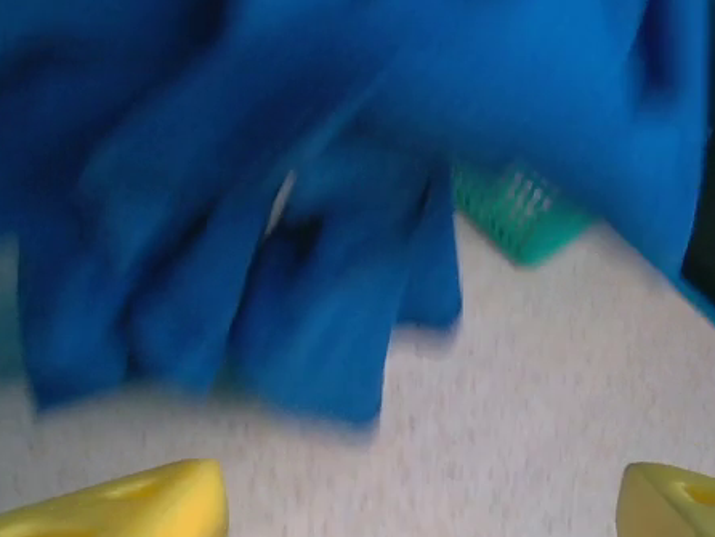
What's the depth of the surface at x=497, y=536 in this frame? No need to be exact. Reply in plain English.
That's 0.36 m.
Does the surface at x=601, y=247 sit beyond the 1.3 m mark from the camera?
no
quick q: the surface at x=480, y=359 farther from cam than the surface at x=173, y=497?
yes
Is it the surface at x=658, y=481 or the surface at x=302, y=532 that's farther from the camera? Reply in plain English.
That's the surface at x=302, y=532.
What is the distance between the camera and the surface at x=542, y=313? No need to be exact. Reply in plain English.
About 0.52 m from the camera.
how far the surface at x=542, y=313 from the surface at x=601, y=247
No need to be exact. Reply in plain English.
They're about 0.16 m apart.
